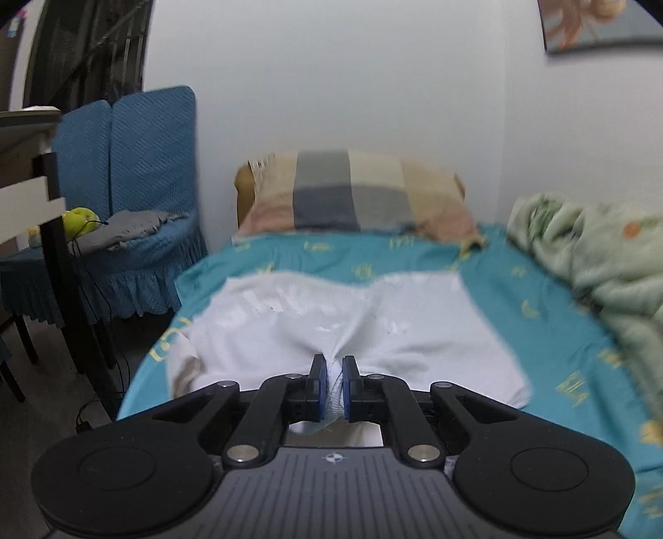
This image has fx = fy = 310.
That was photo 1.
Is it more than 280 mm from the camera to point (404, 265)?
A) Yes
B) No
A
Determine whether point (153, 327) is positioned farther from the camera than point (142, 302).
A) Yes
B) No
A
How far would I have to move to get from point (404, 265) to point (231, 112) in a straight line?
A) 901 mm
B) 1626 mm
A
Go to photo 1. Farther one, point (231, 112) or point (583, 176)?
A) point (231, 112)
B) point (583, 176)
A
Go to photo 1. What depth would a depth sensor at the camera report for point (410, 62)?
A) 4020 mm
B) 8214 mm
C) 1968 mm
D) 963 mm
D
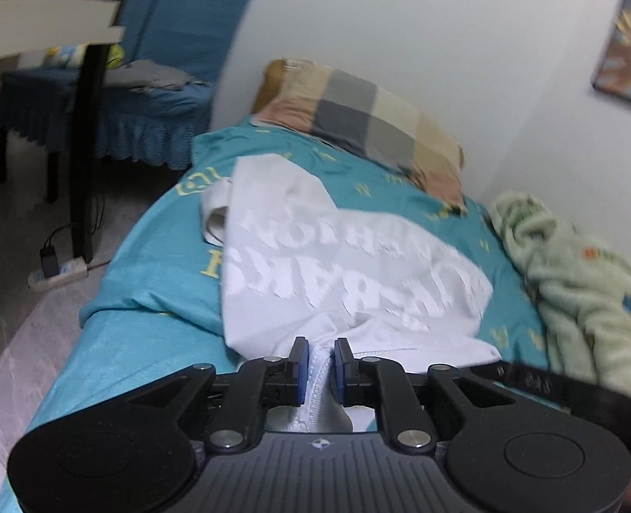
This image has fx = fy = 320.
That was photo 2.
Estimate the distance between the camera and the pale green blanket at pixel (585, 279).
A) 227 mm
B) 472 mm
B
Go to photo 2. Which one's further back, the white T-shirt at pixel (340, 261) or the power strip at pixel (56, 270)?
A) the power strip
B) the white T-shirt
A
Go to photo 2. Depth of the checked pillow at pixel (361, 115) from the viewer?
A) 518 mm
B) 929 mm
B
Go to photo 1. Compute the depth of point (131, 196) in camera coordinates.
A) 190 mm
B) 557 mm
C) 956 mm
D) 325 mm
C
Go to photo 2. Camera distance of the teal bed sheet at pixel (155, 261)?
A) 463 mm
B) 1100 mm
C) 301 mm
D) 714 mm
C
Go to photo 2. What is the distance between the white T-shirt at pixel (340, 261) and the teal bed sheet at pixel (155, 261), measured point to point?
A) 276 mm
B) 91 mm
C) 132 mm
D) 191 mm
D
